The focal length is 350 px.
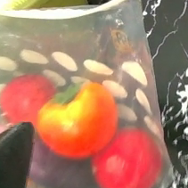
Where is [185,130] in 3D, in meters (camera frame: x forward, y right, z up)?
(0.424, 0.113, -0.045)

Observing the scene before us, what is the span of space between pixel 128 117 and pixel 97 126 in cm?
3.3

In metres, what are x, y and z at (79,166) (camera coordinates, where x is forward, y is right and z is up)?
(0.376, -0.015, -0.077)

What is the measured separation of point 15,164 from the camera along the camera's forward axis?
13.1 cm

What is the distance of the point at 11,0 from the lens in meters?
0.479

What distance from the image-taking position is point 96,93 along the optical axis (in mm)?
332

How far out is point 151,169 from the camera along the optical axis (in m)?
0.372

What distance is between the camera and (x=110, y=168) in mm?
364

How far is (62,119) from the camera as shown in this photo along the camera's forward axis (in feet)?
1.120

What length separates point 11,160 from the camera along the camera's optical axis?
0.126 m

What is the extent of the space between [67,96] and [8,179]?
0.711 feet

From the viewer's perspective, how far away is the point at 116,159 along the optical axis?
360mm
